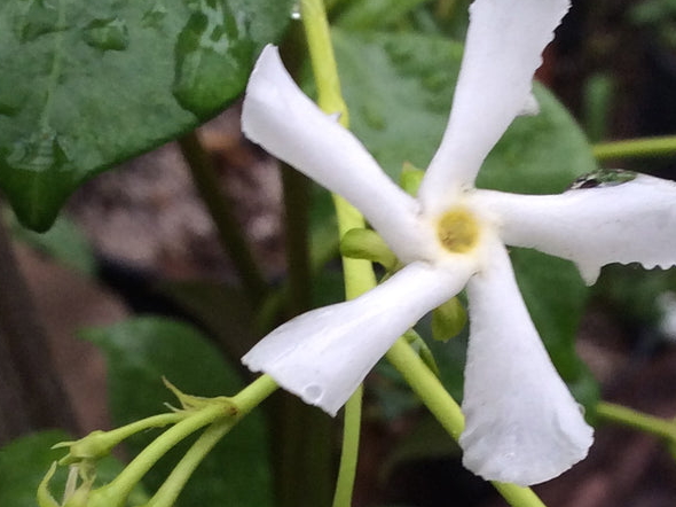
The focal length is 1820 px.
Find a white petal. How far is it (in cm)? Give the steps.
Pixel: (515, 388)
Endpoints: (488, 262), (535, 482)
Span in the image = sqrt((535 - 488)**2 + (482 - 262)**2) = 225 px
Actual span ~ 1.1 cm
Distance from the camera = focal length * actual span / span in the image = 1820 * 1.1 / 225 = 8.9 cm
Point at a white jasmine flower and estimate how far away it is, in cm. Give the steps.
Pixel: (463, 244)
Endpoints: (472, 2), (494, 477)
Span in the image = sqrt((494 - 472)**2 + (477 - 2)**2) = 476 px
Actual span ~ 2.4 cm
Distance from the camera = focal length * actual span / span in the image = 1820 * 2.4 / 476 = 9.2 cm
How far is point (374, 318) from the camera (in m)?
0.090
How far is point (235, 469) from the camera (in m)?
0.150
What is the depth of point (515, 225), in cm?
9.8
